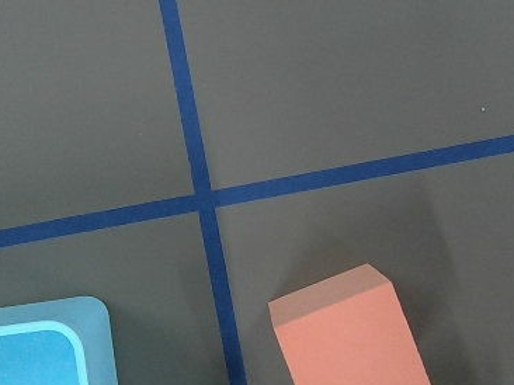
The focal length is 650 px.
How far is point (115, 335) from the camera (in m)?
0.379
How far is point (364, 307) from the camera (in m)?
0.323
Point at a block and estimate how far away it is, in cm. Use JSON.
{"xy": [341, 328], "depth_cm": 32.3}
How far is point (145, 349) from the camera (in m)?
0.379
